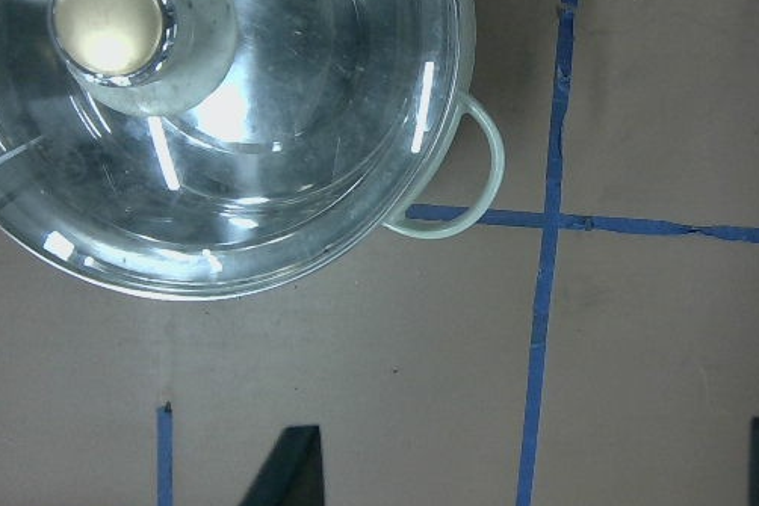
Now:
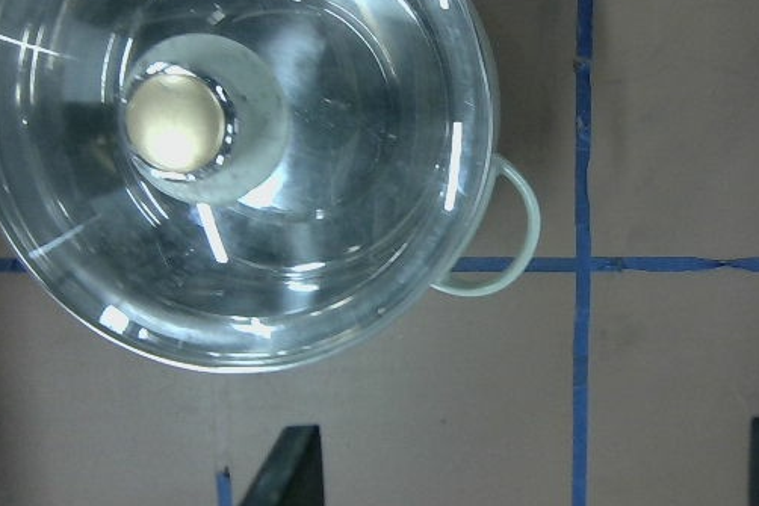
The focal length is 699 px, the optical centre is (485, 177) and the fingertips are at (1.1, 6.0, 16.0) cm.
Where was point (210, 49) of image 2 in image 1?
out of view
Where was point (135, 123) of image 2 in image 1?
[64, 17]
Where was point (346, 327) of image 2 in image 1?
[292, 260]
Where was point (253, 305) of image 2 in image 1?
[202, 235]
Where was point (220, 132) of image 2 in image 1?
[157, 36]
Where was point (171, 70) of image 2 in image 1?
out of view
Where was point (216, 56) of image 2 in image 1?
out of view
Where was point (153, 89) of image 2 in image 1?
out of view
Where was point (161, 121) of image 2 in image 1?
[92, 17]
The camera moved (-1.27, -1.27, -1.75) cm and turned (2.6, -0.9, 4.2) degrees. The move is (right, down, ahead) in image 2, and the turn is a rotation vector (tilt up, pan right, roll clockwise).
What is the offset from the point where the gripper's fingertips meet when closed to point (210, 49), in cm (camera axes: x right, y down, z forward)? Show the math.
In image 1: out of view, so can't triangulate
Depth by eye ≈ 28.1 cm
Right of the camera = (x − centre x) × depth / focal length = (210 − 485) × 28.1 / 699 = -11.1 cm
Down from the camera = (y − centre y) × depth / focal length = (49 − 177) × 28.1 / 699 = -5.1 cm
Offset = (right, down, depth) − fingertips = (-11.1, -5.1, 28.1) − (1.1, 6.0, 16.0) = (-12.2, -11.1, 12.1) cm
Between the fingers? no
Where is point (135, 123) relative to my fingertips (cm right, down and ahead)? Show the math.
In image 1: (64, 17)
Lens distortion: small
Without the rotation = (64, 17) rotated by (-2.6, 0.9, -4.2) degrees = (73, 82)
Shift in x = 73 − 135 = -62 px
Pixels from centre = 73 − 485 = -412 px
Depth = (focal length × move right − pixels from centre × move ahead) / shift = (699 × (-1.27) − (-412) × (-1.75)) / (-62) = (-887.73 − 721) / (-62) = -1608.73 / (-62) = 25.9 cm
Right of the camera = (x − centre x) × depth / focal length = (135 − 485) × 25.9 / 699 = -13.0 cm
Down from the camera = (y − centre y) × depth / focal length = (123 − 177) × 25.9 / 699 = -2.0 cm
Offset = (right, down, depth) − fingertips = (-13.0, -2.0, 25.9) − (1.1, 6.0, 16.0) = (-14.1, -8.0, 9.9) cm
Between the fingers? no
